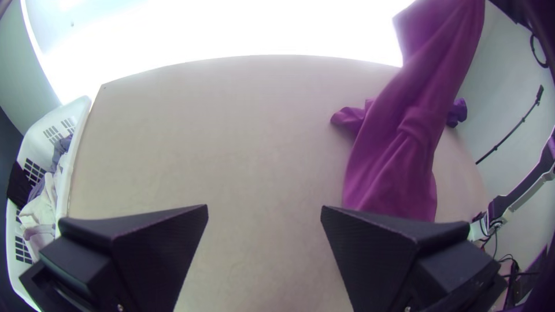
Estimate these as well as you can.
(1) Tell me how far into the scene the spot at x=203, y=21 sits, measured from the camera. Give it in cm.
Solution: The spot at x=203, y=21 sits about 52.8 cm away.
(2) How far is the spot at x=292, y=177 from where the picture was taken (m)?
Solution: It's about 0.328 m away.
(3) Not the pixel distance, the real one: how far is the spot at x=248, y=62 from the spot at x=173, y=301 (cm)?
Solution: Roughly 53.0 cm.
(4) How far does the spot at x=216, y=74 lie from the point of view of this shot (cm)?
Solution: Looks like 44.5 cm.
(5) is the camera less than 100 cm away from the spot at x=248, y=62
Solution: Yes
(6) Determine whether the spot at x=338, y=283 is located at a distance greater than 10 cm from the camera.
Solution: Yes
